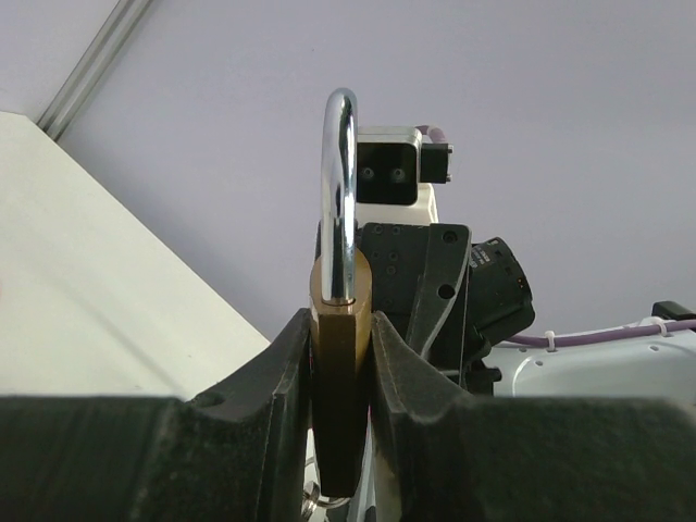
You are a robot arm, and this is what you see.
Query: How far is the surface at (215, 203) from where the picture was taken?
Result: 708 mm
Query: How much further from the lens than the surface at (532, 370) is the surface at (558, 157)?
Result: 294 mm
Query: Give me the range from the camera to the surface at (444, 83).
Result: 623 mm
